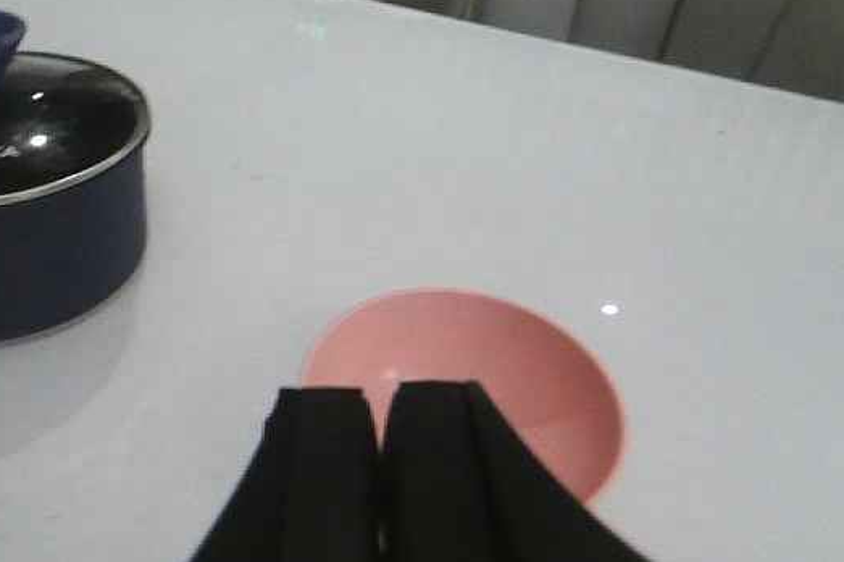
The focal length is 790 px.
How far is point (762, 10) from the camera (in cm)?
97.7
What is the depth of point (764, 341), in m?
0.467
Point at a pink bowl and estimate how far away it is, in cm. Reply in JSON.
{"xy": [442, 335], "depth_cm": 38.3}
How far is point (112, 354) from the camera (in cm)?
40.7
